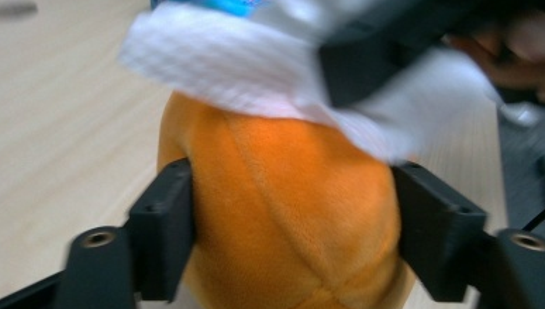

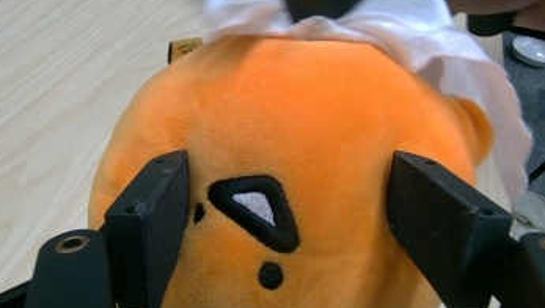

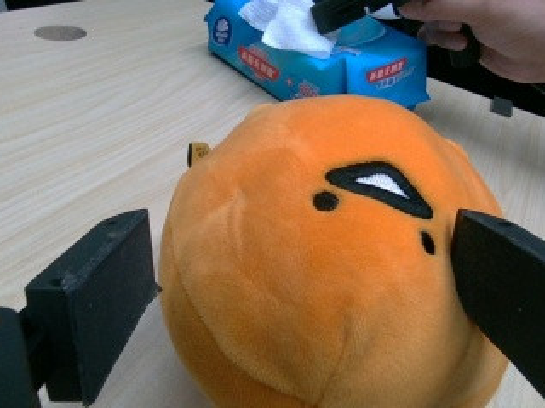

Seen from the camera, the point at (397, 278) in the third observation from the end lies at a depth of 8.5 cm.
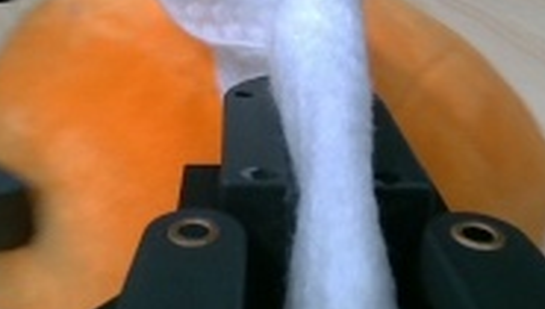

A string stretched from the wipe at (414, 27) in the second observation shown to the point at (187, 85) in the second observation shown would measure 8.1 cm.
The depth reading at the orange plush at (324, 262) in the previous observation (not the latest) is 7.6 cm.
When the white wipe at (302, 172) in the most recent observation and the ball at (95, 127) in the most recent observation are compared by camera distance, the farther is the ball.
